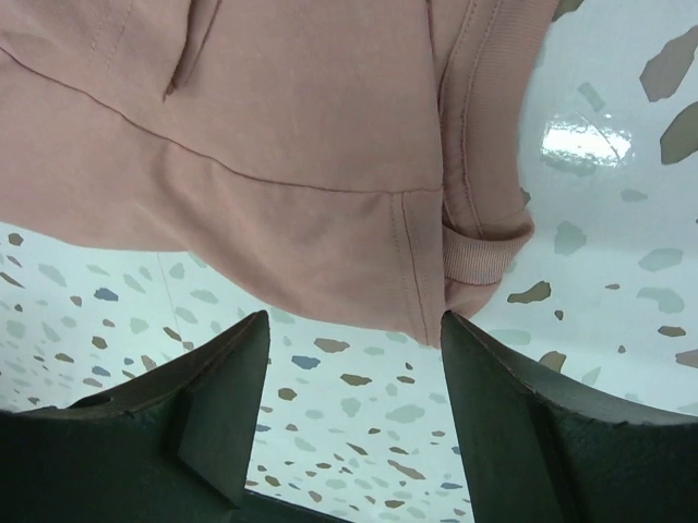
The surface at 508,355 or the pink cloth at 273,142, farther from camera? the pink cloth at 273,142
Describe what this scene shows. A dusty pink garment with visible seams and a ribbed band lies folded on a glossy white surface patterned with brown, grey and pale green flecks. Two dark gripper fingers reach in from the bottom of the view, with their tips near the lower edge of the garment.
Can you tell me which is farther away, the surface at 467,366 or the surface at 526,124? the surface at 526,124
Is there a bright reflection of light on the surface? Yes, near the upper right.
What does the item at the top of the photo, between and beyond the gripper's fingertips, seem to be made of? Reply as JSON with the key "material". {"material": "fabric"}
Which is closer to where the photo was taken from, the surface at 195,481 or the surface at 393,267? the surface at 195,481
